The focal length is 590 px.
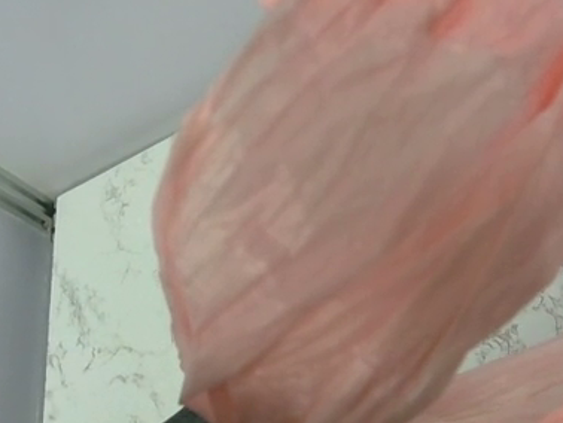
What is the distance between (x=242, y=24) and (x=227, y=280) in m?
0.54

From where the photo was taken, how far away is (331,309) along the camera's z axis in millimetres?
74

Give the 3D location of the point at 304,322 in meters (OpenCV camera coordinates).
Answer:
(0.003, 0.014, 0.073)

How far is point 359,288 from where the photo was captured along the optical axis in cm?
7.5

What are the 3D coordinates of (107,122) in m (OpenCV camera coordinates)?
(-0.194, -0.098, 0.664)

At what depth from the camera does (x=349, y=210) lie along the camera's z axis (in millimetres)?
78

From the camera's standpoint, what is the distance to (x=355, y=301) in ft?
0.24

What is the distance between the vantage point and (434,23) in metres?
0.08

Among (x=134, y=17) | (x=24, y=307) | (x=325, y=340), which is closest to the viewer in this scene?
(x=325, y=340)

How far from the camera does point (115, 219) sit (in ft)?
2.12

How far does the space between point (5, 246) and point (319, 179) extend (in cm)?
69.6

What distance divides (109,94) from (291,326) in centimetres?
60.5

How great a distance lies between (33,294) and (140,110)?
25.1 centimetres

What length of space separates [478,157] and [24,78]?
1.992 feet

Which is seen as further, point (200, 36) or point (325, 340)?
point (200, 36)

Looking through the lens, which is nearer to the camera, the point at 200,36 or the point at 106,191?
the point at 200,36

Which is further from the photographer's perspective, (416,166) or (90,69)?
(90,69)

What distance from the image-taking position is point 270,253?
0.255 feet

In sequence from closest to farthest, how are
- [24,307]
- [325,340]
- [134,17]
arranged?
[325,340], [134,17], [24,307]

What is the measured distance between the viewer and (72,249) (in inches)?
25.89

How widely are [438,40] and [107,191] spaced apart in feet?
2.08

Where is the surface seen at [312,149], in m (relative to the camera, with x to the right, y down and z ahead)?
(0.004, -0.008, 0.081)

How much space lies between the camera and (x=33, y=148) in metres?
0.68
